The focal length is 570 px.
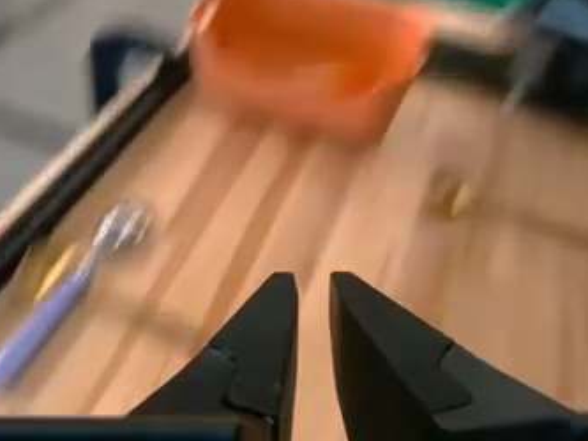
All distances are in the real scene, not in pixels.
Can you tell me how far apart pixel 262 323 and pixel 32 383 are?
29.4 centimetres

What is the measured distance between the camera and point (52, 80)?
2.036 meters

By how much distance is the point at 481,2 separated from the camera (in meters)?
1.414

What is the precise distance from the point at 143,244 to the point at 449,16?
1.662 ft

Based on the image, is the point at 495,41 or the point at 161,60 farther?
the point at 495,41

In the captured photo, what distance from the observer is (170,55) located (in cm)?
53.4

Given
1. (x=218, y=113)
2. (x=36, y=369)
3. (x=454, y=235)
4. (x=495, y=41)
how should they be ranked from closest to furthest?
(x=36, y=369) → (x=454, y=235) → (x=218, y=113) → (x=495, y=41)

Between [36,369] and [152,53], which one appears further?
[152,53]

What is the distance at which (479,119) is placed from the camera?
22.66 inches

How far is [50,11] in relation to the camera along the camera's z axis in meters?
2.388

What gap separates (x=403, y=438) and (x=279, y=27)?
0.571 meters

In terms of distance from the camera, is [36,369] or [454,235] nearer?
[36,369]

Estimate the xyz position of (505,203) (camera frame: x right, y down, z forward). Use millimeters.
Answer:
(178, -15, 491)

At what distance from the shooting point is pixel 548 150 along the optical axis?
0.553 m

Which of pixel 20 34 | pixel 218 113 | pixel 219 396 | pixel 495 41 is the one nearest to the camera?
pixel 219 396

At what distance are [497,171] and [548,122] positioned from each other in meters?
0.117

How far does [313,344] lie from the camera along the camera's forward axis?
369 mm

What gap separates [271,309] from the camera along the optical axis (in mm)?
86

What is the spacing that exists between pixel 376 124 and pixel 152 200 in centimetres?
20.6

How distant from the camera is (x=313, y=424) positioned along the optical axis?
332mm

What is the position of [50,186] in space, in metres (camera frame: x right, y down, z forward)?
(-0.181, -0.026, 0.413)

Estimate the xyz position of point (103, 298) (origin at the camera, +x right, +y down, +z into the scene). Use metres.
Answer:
(-0.125, 0.051, 0.369)
